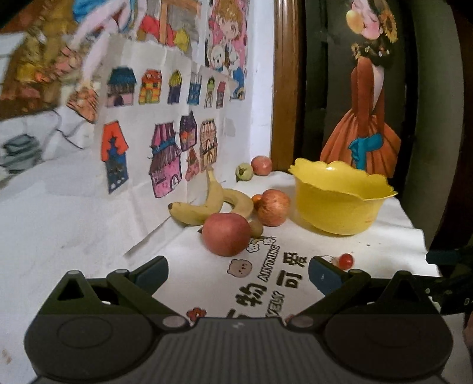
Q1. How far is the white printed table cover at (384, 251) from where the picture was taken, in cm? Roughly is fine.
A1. 33 centimeters

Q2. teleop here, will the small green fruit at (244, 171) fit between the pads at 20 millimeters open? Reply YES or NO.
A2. NO

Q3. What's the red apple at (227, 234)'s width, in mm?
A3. 73 millimeters

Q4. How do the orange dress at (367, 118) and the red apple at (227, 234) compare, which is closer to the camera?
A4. the red apple

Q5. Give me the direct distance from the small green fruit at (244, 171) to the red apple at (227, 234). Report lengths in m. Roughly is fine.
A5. 0.33 meters

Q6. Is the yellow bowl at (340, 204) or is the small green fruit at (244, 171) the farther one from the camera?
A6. the small green fruit

